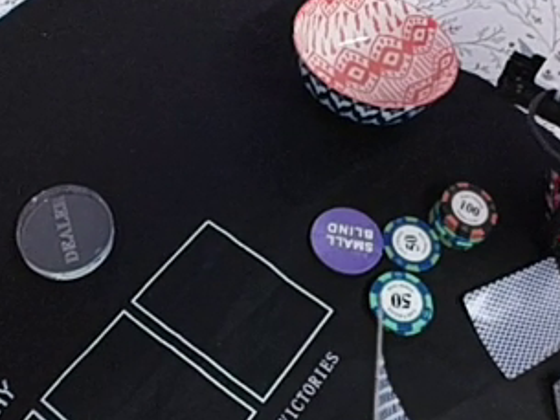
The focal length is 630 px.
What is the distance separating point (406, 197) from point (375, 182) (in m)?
0.02

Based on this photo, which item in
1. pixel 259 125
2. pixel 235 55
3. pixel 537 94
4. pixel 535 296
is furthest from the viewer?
pixel 235 55

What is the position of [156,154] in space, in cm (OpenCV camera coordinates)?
(-8.0, -3.6, 40.5)

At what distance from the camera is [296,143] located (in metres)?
0.43

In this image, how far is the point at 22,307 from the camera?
337mm

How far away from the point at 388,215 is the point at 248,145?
10.4 centimetres

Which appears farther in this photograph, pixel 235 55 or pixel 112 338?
pixel 235 55

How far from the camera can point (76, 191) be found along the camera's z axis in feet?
1.23

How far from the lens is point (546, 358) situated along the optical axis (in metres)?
0.37

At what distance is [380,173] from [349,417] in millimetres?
171

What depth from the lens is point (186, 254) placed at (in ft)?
1.22

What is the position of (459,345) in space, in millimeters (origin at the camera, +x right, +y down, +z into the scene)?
(110, 83, 367)

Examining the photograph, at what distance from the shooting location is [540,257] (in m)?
0.41

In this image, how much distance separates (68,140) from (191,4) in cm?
16.0

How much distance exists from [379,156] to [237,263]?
131 mm

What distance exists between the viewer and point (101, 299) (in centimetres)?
34.8

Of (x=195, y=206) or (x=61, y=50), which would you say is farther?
(x=61, y=50)

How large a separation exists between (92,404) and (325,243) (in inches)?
6.70

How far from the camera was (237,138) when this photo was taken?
422 millimetres

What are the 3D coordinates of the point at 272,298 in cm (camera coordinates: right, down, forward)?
(-0.4, 5.2, 36.6)

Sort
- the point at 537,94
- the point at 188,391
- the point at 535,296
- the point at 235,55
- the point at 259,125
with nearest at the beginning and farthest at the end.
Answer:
the point at 188,391 < the point at 537,94 < the point at 535,296 < the point at 259,125 < the point at 235,55

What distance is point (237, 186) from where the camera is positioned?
1.320 ft

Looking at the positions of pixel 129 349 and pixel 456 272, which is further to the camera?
pixel 456 272
